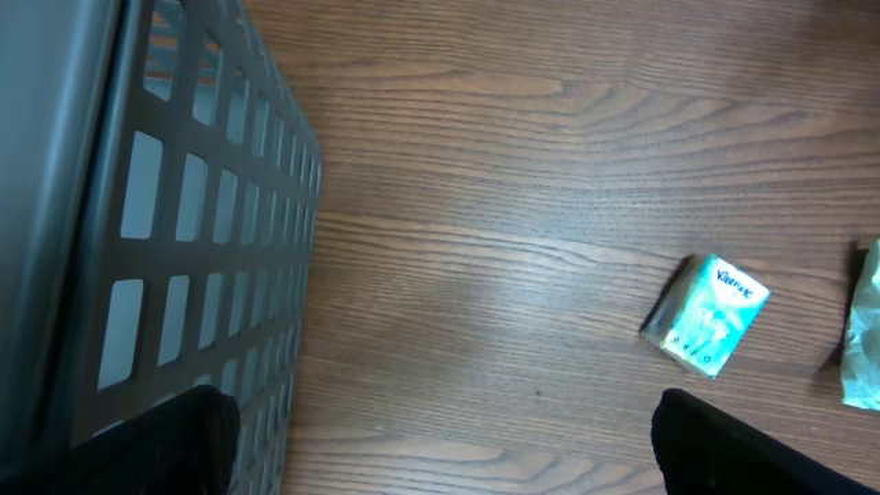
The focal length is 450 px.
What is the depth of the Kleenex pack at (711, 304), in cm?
31.2
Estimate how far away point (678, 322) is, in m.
0.307
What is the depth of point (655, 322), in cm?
32.7
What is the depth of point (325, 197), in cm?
34.5
